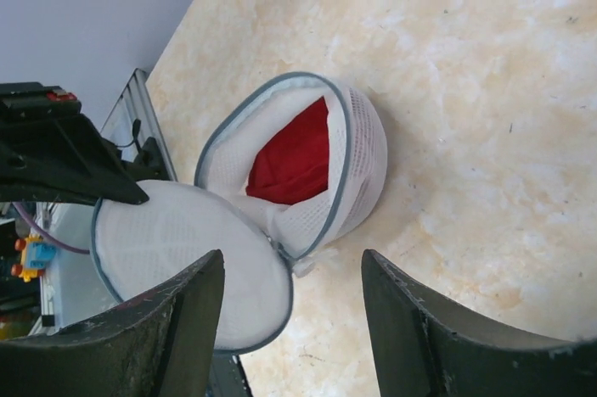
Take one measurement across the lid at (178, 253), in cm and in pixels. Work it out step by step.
Real span ≈ 15.0 cm
Endpoints: (95, 209), (289, 312)
Span in pixels = sqrt((289 - 95)^2 + (312 - 209)^2) = 220 px
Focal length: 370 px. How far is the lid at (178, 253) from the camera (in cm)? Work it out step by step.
Depth = focal length * real span / span in pixels = 370 * 15.0 / 220 = 25.2 cm
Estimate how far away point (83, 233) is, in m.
0.80
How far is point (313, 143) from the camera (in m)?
0.33
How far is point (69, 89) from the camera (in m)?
0.74
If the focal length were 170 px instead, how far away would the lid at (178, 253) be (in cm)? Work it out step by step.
Depth = focal length * real span / span in pixels = 170 * 15.0 / 220 = 11.6 cm
